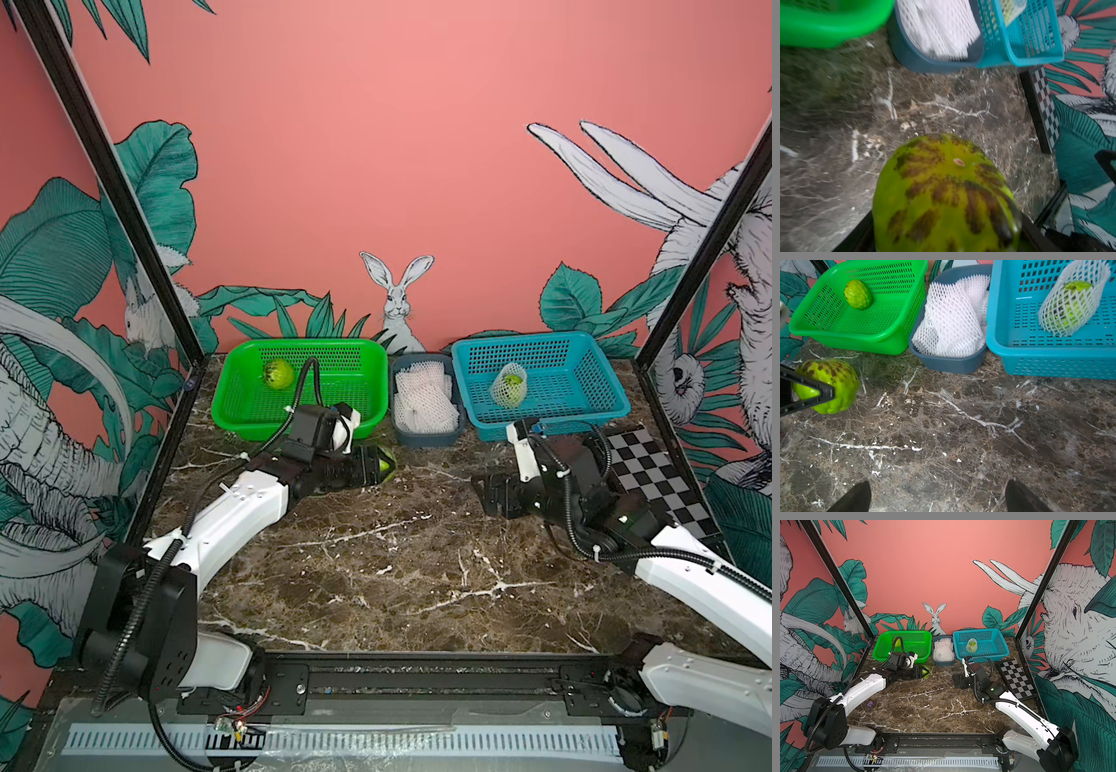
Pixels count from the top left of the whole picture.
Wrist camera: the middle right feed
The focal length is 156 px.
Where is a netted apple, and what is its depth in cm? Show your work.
Pixel: (1068, 308)
Edges: (1055, 283), (1097, 309)
Apparent size = √((1097 − 1055)² + (309 − 283)²) = 49 px
True size ≈ 7.8 cm
Distance = focal length × true size ÷ apparent size = 156 × 7.8 ÷ 49 = 24.8 cm
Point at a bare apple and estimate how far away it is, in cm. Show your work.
Pixel: (858, 294)
Edges: (847, 301), (869, 287)
Apparent size = √((869 − 847)² + (301 − 287)²) = 26 px
True size ≈ 7.8 cm
Distance = focal length × true size ÷ apparent size = 156 × 7.8 ÷ 26 = 46.8 cm
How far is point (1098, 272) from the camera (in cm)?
23.8
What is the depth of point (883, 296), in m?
0.503
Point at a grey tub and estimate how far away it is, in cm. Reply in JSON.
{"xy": [950, 366], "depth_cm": 30.5}
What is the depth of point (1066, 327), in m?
0.278
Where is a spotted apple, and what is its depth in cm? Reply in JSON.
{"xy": [838, 375], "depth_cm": 20.2}
